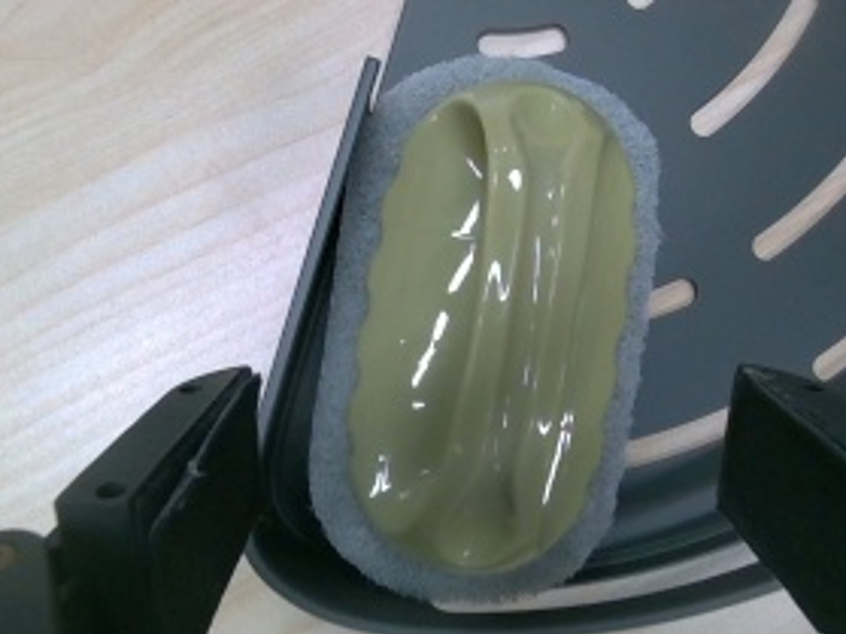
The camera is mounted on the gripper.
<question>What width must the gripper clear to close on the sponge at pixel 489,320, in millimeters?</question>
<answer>79 millimeters wide.</answer>
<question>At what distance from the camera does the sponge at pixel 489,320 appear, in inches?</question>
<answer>It's roughly 5.7 inches from the lens.</answer>
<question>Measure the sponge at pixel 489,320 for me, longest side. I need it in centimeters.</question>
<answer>Approximately 13.7 centimeters.</answer>
